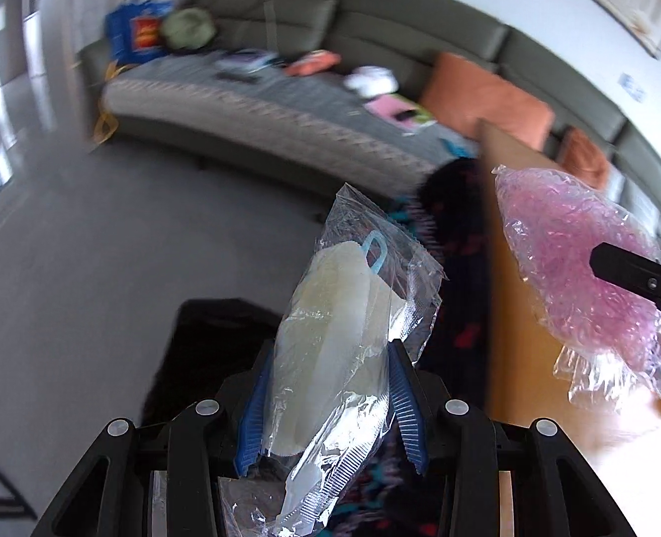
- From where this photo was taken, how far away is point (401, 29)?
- Roughly 100.1 cm from the viewpoint.
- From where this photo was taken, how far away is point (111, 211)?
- Roughly 100.2 cm from the viewpoint.
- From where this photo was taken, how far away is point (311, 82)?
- Roughly 100.2 cm from the viewpoint.
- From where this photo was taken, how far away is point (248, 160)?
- Roughly 100.1 cm from the viewpoint.
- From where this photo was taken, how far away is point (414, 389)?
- Roughly 8.4 cm from the viewpoint.
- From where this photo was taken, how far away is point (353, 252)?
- Roughly 12.4 cm from the viewpoint.
